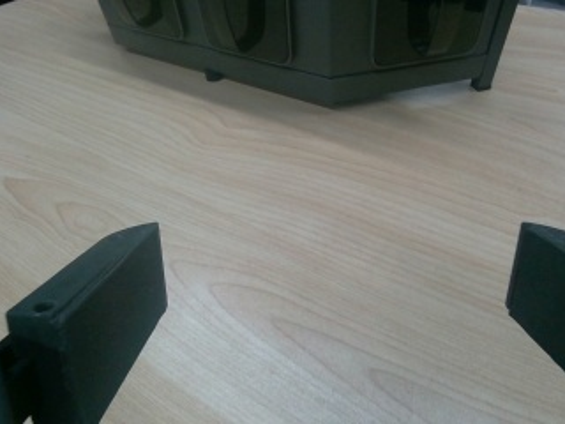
The picture puts the spot at pixel x=115, y=154 at a depth of 0.34m.
The actual distance between the spot at pixel x=373, y=311 and the spot at pixel x=322, y=242 is close to 0.06m.
Of the spot at pixel x=373, y=311 and the spot at pixel x=322, y=242, the more remote from the camera is the spot at pixel x=322, y=242.
From where the picture was taken, the spot at pixel x=362, y=368 is about 0.19m away.
Looking through the camera, the spot at pixel x=564, y=37 is about 0.41m away.
Depth comparison of the spot at pixel x=502, y=242 and the spot at pixel x=15, y=73: the farther is the spot at pixel x=15, y=73.
The straight-line distance between the spot at pixel x=115, y=154 and the spot at pixel x=15, y=73 is 0.23m.
